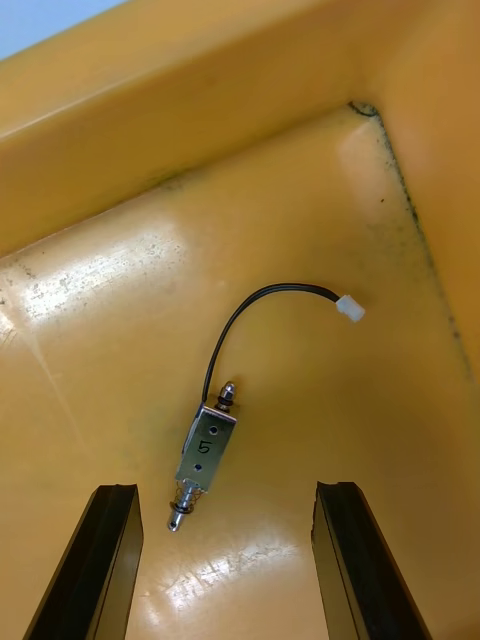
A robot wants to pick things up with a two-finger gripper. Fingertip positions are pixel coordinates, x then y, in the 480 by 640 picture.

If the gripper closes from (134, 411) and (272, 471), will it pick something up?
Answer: Yes

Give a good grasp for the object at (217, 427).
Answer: [[154, 437], [242, 471]]

